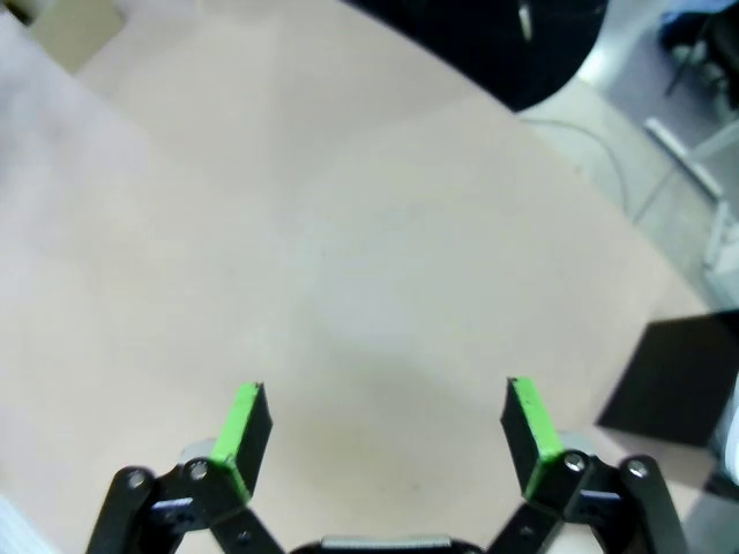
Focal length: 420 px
What's the distance to the spot at (195, 241) from the camera position, in m? Approximately 0.315 metres.
how far away is the spot at (688, 304) from the camera in this shot
Report lengths in m. Looks like 0.348 metres.
What's the camera depth reading for the spot at (619, 193), in m? Looks like 1.381 metres.
Using depth, how far is the spot at (342, 42) from the spot at (195, 241), in m? About 0.228 metres, straight-line.
In this picture, how far from the camera is the spot at (194, 389), in m? It's 0.300 metres away.
